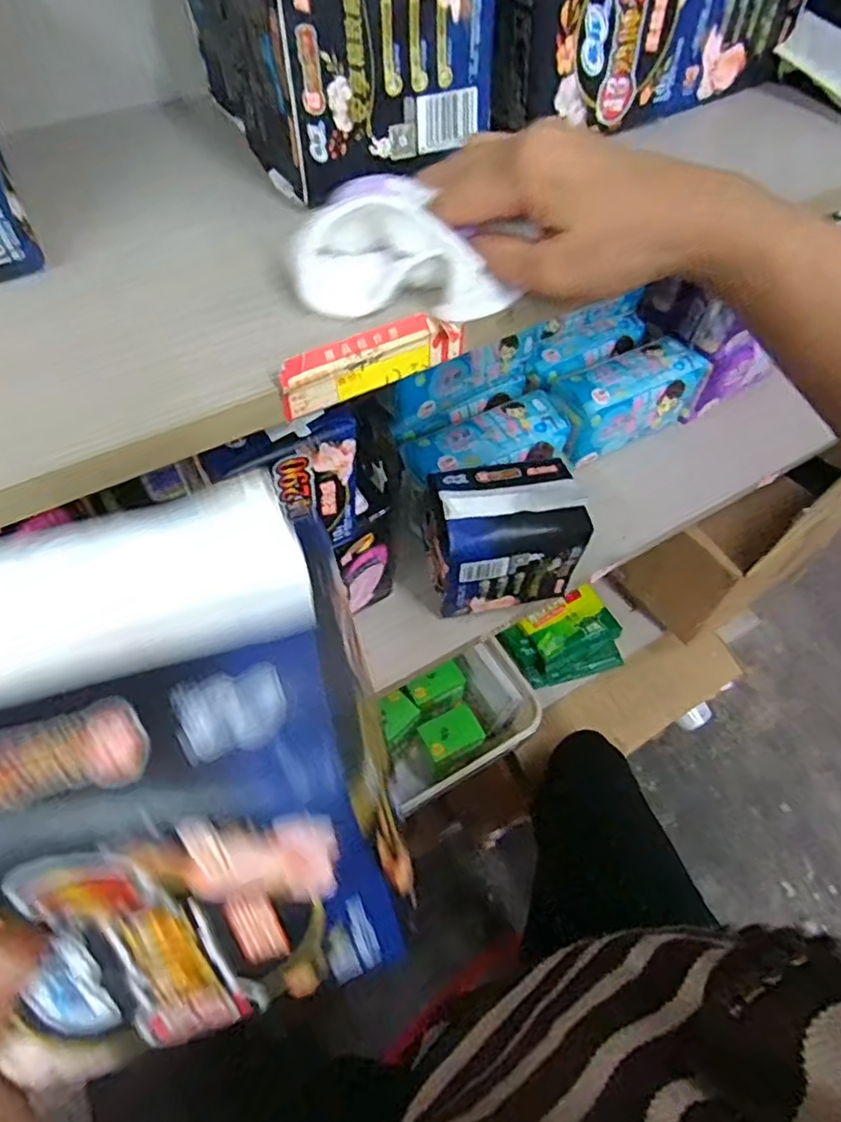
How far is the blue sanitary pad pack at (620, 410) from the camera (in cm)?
65.6
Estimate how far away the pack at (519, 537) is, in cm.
53.2
